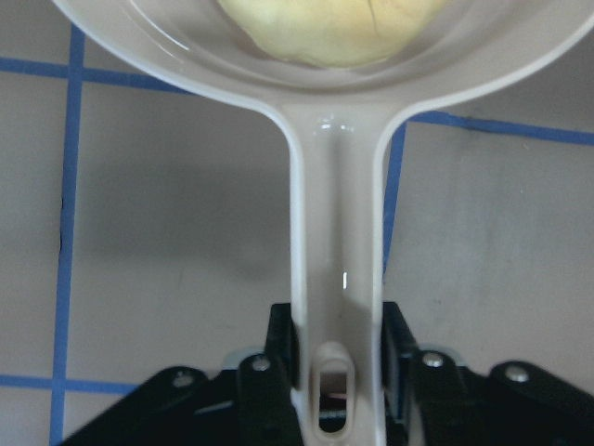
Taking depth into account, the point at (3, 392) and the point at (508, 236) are 0.40 m apart.
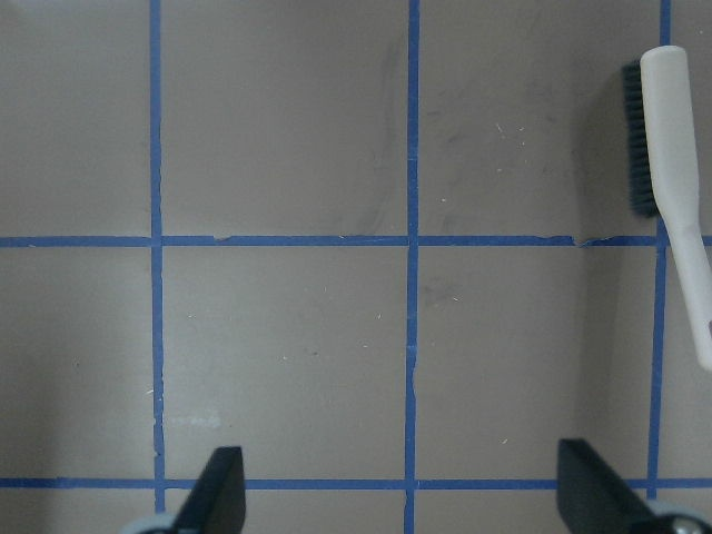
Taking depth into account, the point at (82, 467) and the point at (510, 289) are 0.45 m apart.
